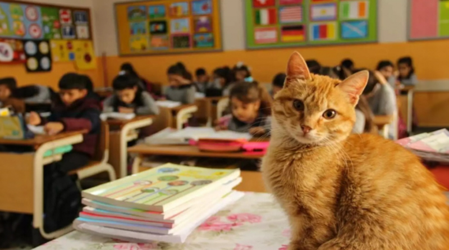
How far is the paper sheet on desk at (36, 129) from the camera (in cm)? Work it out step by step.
Opposite edges: (26, 125), (45, 133)
Actual span ≈ 14.2 cm
Span in the image = √((45 - 26)² + (133 - 125)²) = 21 px
Focal length ≈ 410 px
Depth = focal length × actual span / span in the image = 410 × 14.2 / 21 = 277.2 cm
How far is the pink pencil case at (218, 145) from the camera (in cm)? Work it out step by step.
Opposite edges: (189, 141), (245, 142)
Actual span ≈ 30.4 cm
Span in the image = √((245 - 189)² + (142 - 141)²) = 56 px
Depth = focal length × actual span / span in the image = 410 × 30.4 / 56 = 222.6 cm
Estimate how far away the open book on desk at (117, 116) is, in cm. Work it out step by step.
Opposite edges: (99, 116), (135, 115)
Actual span ≈ 31.1 cm
Span in the image = √((135 - 99)² + (116 - 115)²) = 36 px
Depth = focal length × actual span / span in the image = 410 × 31.1 / 36 = 354.2 cm
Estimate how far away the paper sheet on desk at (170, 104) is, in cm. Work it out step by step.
Opposite edges: (155, 102), (180, 105)
Actual span ≈ 28.1 cm
Span in the image = √((180 - 155)² + (105 - 102)²) = 25 px
Depth = focal length × actual span / span in the image = 410 × 28.1 / 25 = 460.8 cm
